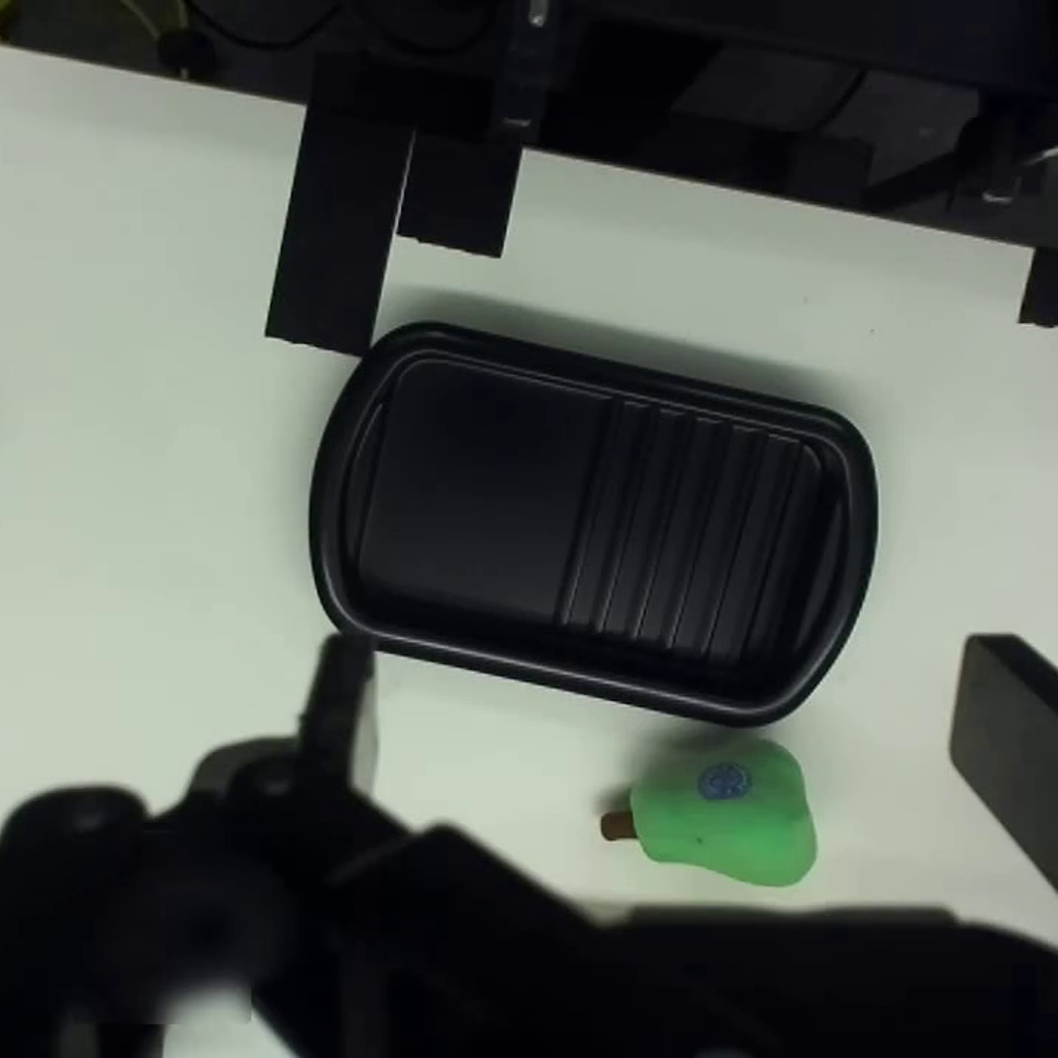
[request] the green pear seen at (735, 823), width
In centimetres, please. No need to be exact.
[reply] Around 8 cm, I'd say.
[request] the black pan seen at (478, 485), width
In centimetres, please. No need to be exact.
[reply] Around 16 cm, I'd say.
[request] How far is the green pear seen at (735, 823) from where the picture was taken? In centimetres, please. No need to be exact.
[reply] Depth: 49 cm.
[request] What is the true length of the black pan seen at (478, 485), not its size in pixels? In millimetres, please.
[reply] My estimate is 264 mm.
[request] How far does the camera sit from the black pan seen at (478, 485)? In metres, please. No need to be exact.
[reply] 0.53 m or so.
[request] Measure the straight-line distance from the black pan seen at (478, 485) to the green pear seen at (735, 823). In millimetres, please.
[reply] ~197 mm
